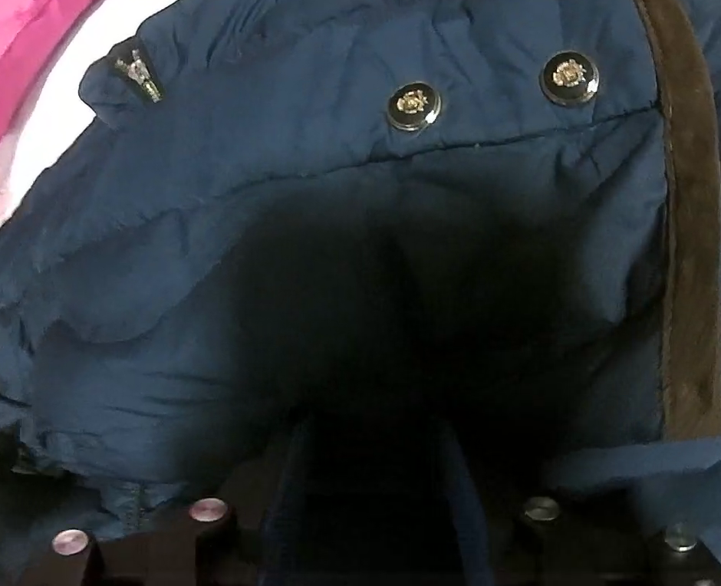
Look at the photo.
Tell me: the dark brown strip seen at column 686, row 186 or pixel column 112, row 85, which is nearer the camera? the dark brown strip seen at column 686, row 186
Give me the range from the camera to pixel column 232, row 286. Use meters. 0.127 meters
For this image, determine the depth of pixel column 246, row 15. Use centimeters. 20.4 centimeters
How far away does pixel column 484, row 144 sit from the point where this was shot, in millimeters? 110 millimeters
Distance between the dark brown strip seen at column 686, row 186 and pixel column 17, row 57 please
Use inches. 21.4 inches
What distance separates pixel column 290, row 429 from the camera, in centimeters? 10.6 centimeters
